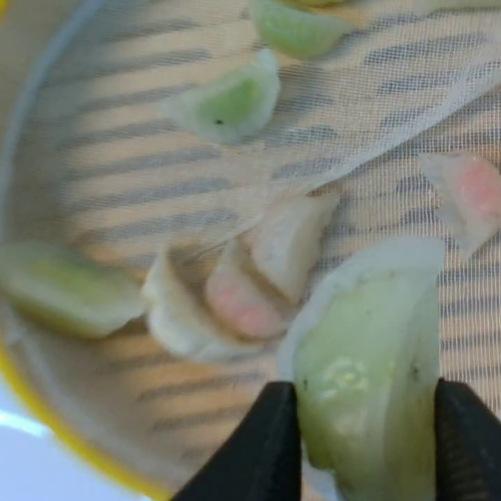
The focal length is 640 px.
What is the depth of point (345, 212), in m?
0.259
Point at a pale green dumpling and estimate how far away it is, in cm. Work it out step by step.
Location: (222, 110)
Edges: (185, 129), (279, 81)
Size in pixels = √((279 - 185)² + (129 - 81)²) = 106 px
True size ≈ 4.2 cm
Depth = focal length · true size / size in pixels = 640 · 4.2 / 106 = 25.4 cm
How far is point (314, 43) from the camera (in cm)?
25.7
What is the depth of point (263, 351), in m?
0.261
